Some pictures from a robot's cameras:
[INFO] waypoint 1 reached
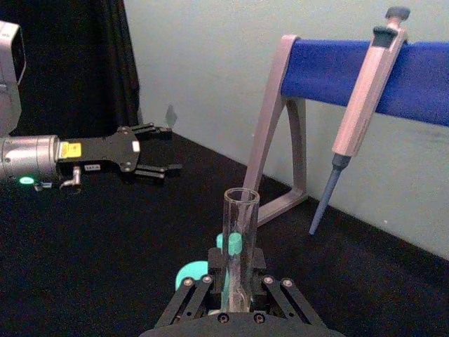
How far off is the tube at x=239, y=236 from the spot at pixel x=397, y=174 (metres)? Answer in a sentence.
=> The distance separating the spot at pixel x=397, y=174 and the tube at x=239, y=236 is roughly 0.357 m.
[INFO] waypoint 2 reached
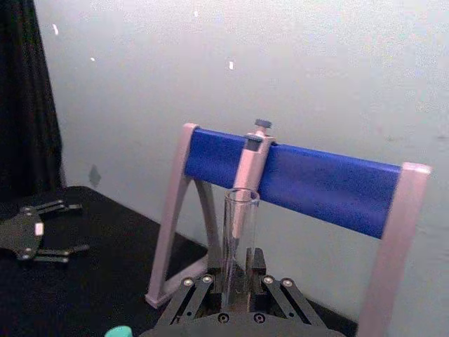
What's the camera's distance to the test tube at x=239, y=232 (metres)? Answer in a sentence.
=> From where the picture was taken, the test tube at x=239, y=232 is about 0.135 m away.
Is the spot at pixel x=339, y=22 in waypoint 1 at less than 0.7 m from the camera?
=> yes
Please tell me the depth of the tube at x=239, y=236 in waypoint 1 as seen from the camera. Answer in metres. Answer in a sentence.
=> The tube at x=239, y=236 in waypoint 1 appears at a camera distance of 0.135 m.
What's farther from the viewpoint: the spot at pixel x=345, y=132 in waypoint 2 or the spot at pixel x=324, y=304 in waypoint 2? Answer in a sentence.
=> Between the spot at pixel x=345, y=132 in waypoint 2 and the spot at pixel x=324, y=304 in waypoint 2, the more distant from the lens is the spot at pixel x=324, y=304 in waypoint 2.
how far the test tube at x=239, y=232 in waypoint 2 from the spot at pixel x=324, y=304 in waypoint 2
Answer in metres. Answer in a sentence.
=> The estimated distance from the spot at pixel x=324, y=304 in waypoint 2 to the test tube at x=239, y=232 in waypoint 2 is 0.393 m.
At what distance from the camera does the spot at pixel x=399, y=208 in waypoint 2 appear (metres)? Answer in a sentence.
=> By my estimate, the spot at pixel x=399, y=208 in waypoint 2 is 0.237 m from the camera.
